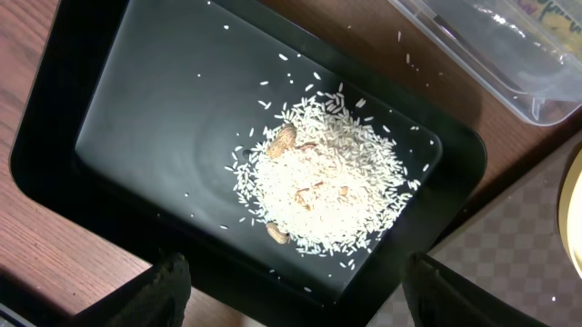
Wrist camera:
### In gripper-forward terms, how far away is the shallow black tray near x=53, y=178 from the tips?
Roughly 122 mm ahead of the tips.

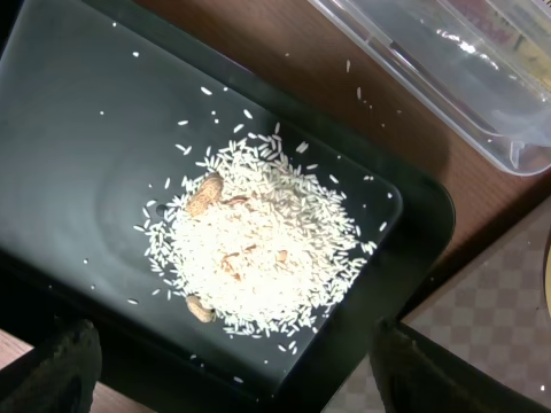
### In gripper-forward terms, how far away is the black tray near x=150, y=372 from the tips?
Roughly 91 mm ahead of the tips.

